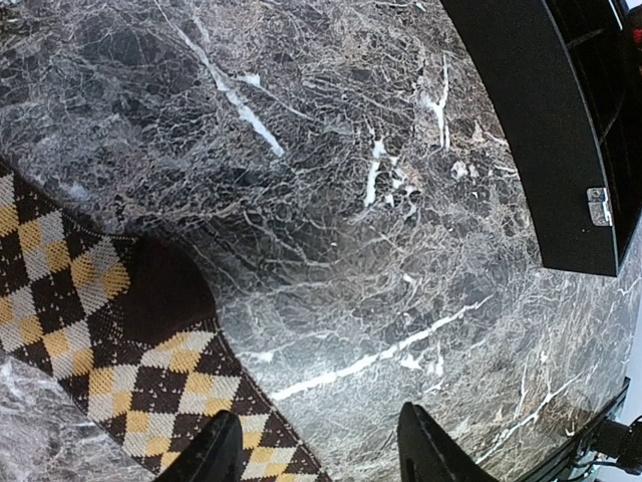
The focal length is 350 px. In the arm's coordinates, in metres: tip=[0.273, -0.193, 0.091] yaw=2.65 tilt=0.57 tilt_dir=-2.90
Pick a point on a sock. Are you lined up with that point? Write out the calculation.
Sock: pixel (112, 313)
Going straight down, the gripper lands at: (250, 345)
Gap right in the picture ≈ -0.065 m
Gap up in the picture ≈ 0.022 m
Picture right, in the arm's axes = (cos(yaw), sin(yaw)) = (cos(2.65), sin(2.65)) = (-0.882, 0.472)
Picture up, in the arm's axes = (-sin(yaw), cos(yaw)) = (-0.472, -0.882)
Move = gap right * picture right + gap up * picture up = -0.065 * (-0.882, 0.472) + 0.022 * (-0.472, -0.882) = (0.047, -0.050) m
New position = tip + move = (0.273, -0.193) + (0.047, -0.050) = (0.320, -0.243) m
Distance to move = sqrt(0.047^2 + (-0.050)^2) = 0.069 m
Lined up (within 0.02 m)? 0.069 >= 0.02, so no
